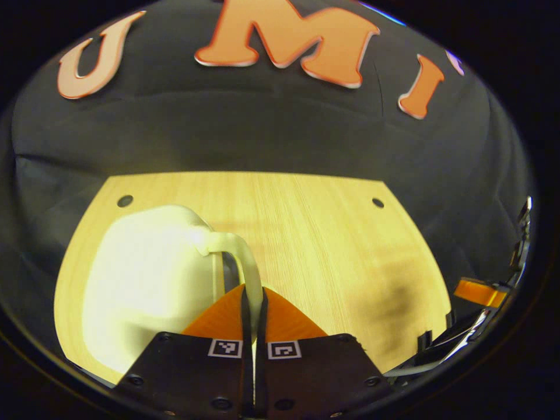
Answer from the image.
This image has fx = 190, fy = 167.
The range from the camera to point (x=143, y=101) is 27.1 cm.
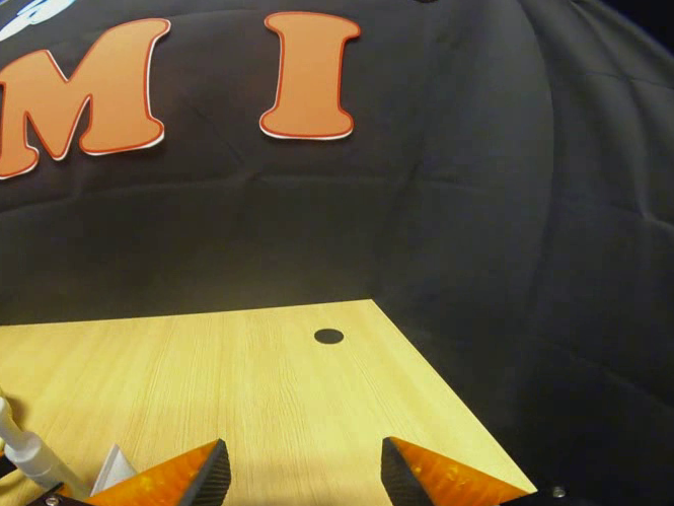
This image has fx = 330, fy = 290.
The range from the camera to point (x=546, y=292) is 58.3 cm.
